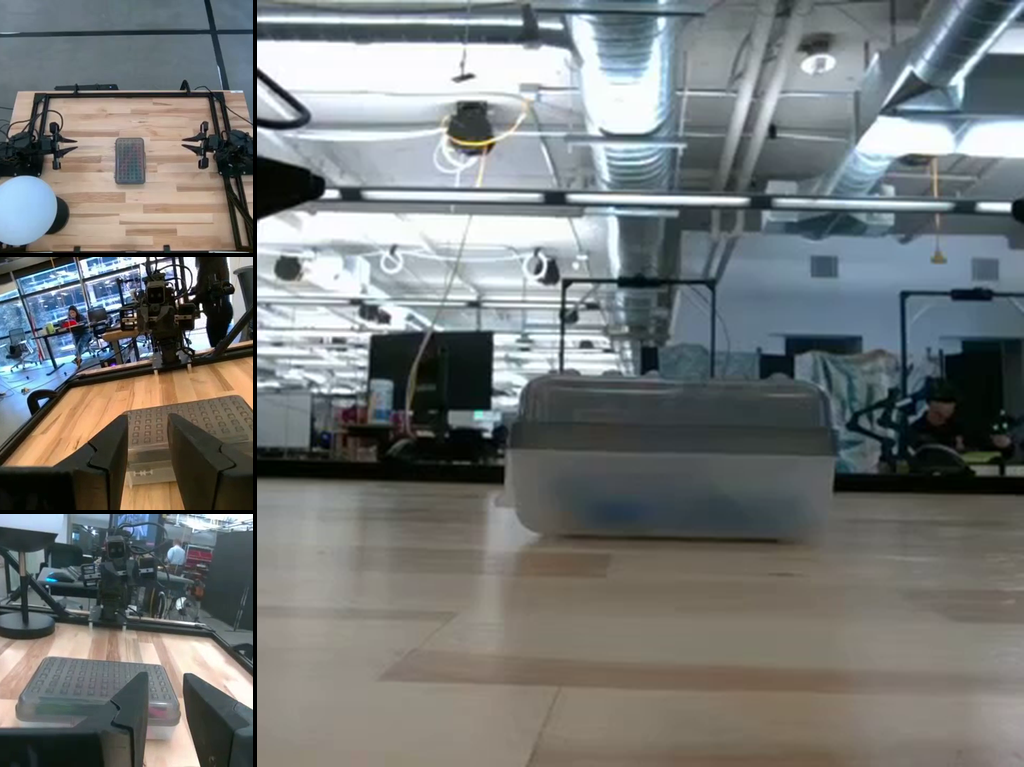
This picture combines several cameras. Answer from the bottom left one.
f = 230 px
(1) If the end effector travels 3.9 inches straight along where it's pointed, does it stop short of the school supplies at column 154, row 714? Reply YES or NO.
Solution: YES.
